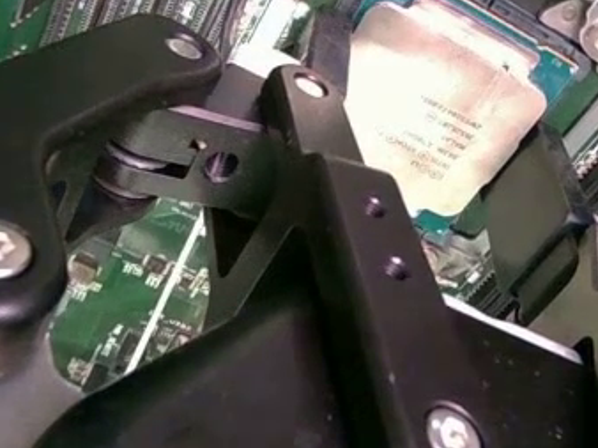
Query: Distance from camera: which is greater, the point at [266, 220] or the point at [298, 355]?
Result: the point at [266, 220]
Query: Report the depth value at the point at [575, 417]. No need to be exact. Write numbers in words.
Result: eighty-five millimetres
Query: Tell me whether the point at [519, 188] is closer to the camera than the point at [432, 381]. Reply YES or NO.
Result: NO
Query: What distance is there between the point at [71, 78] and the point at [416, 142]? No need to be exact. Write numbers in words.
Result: seventy-nine millimetres
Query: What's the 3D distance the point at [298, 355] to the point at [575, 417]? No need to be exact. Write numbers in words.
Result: thirty-six millimetres
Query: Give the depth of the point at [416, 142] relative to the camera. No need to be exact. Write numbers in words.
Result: one hundred forty-nine millimetres
